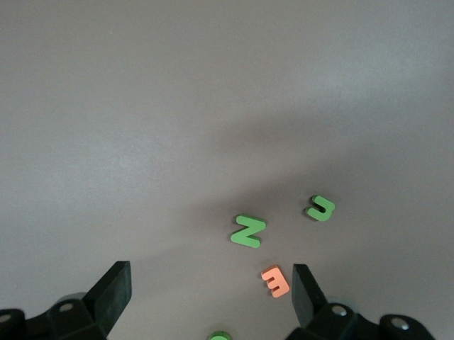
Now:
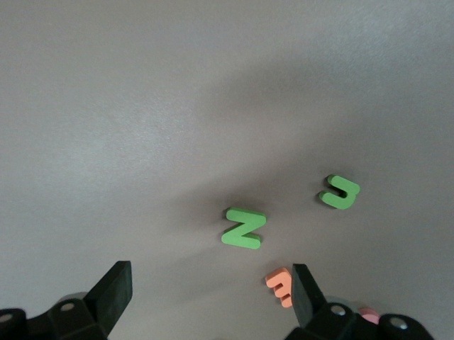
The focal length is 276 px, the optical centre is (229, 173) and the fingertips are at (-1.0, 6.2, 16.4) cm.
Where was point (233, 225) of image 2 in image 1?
[240, 228]
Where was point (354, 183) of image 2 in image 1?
[331, 202]
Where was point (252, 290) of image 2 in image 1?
[249, 282]
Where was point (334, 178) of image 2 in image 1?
[317, 197]
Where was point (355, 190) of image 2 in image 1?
[332, 208]
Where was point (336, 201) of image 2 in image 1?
[318, 215]
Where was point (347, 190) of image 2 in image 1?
[326, 207]
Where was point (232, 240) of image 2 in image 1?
[238, 239]
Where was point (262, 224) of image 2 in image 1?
[262, 229]
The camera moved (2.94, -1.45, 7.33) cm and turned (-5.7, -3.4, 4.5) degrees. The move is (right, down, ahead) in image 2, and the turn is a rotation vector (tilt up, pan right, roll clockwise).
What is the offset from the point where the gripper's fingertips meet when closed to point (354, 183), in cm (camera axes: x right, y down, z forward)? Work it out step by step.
Match in image 1: (331, 202)
Lens distortion: small
With the camera's turn undone = (331, 202) rotated by (5.7, 3.4, -4.5) degrees = (351, 166)
Parallax in y = 166 - 183 = -17 px
Pixels from centre = 166 - 173 = -7 px
Depth = (focal length * move down - pixels from centre * move ahead) / parallax = (276 * (-1.45) - (-7) * 7.33) / (-17) = (-400.2 - (-51.31)) / (-17) = -348.89 / (-17) = 20.5 cm
Right of the camera = (x - centre x) * depth / focal length = (354 - 229) * 20.5 / 276 = 9.3 cm
Down from the camera = (y - centre y) * depth / focal length = (183 - 173) * 20.5 / 276 = 0.7 cm
From the fingertips = (right, down, depth) - fingertips = (9.3, 0.7, 20.5) - (-1.0, 6.2, 16.4) = (10.3, -5.5, 4.1) cm
If I closed now, would that point be between the fingertips? no
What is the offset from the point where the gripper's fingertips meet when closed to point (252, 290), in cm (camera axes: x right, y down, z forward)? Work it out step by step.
Match in image 1: (249, 282)
Lens distortion: small
With the camera's turn undone = (249, 282) rotated by (5.7, 3.4, -4.5) degrees = (272, 250)
Parallax in y = 250 - 290 = -40 px
Pixels from centre = 250 - 173 = 77 px
Depth = (focal length * move down - pixels from centre * move ahead) / parallax = (276 * (-1.45) - 77 * 7.33) / (-40) = (-400.2 - 564.41) / (-40) = -964.61 / (-40) = 24.1 cm
Right of the camera = (x - centre x) * depth / focal length = (252 - 229) * 24.1 / 276 = 2.0 cm
Down from the camera = (y - centre y) * depth / focal length = (290 - 173) * 24.1 / 276 = 10.2 cm
From the fingertips = (right, down, depth) - fingertips = (2.0, 10.2, 24.1) - (-1.0, 6.2, 16.4) = (3.0, 4.0, 7.7) cm
If I closed now, would that point be between the fingertips? no
